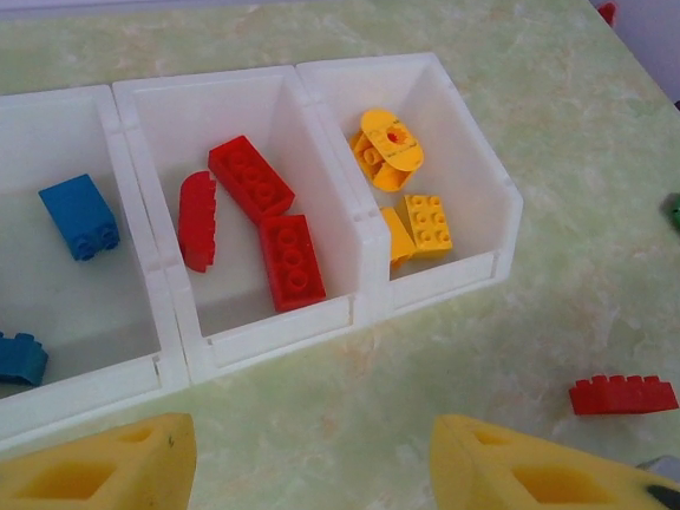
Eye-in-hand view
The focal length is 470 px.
Operator: Direction check: does moving the yellow brick at 420,213 to the blue brick at 77,207 mean going left or right in the image?
Robot: left
Operator: In the robot's view, is the blue brick at 77,207 wider than 70 millimeters? Write 1 for yes and 0 for no.
Robot: 0
